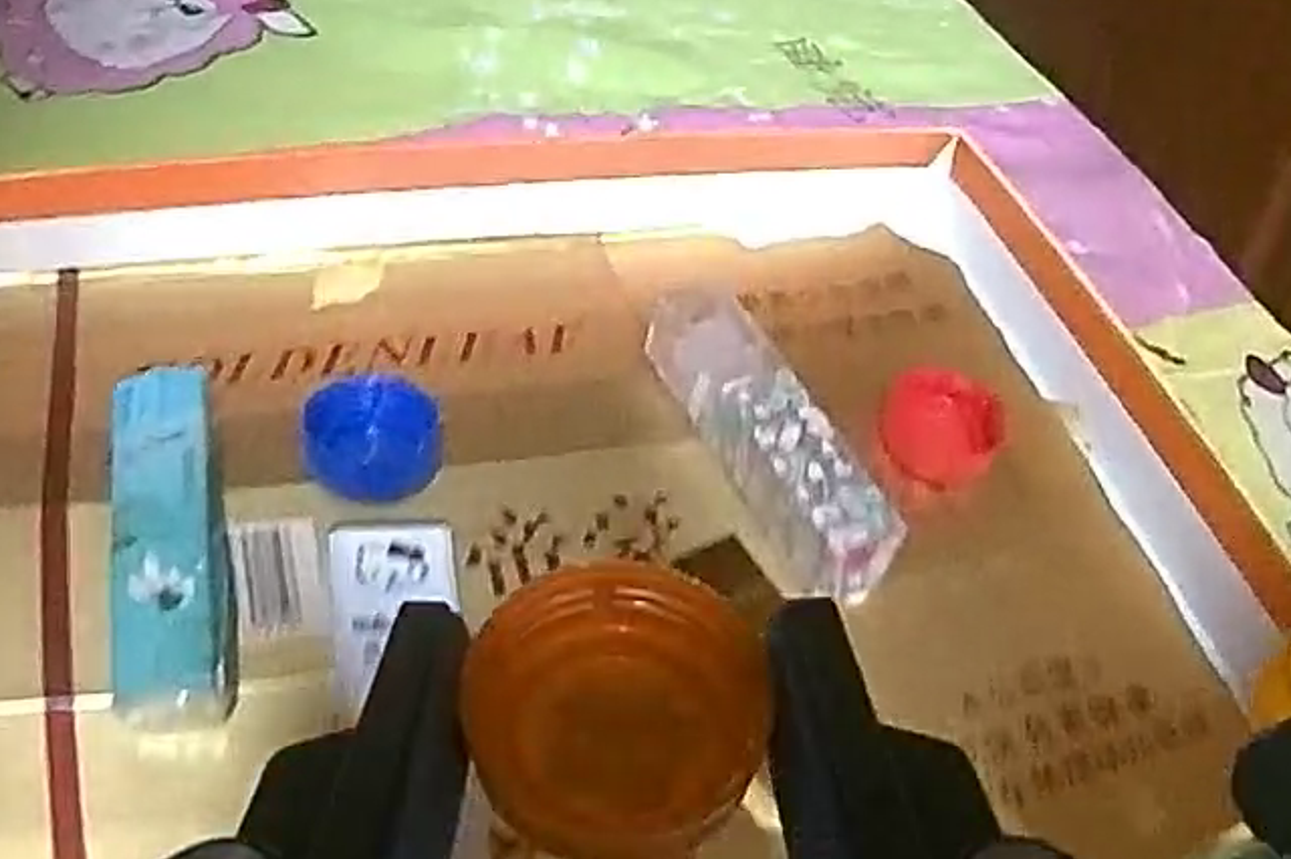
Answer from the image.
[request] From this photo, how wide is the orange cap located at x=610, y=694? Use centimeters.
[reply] I'd say 3.0 cm.
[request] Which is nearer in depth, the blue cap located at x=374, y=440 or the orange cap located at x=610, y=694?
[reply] The orange cap is nearer the lens.
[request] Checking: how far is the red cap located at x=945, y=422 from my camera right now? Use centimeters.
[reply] About 29.4 cm.
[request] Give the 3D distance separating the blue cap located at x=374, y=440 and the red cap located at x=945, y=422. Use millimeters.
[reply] Around 135 mm.
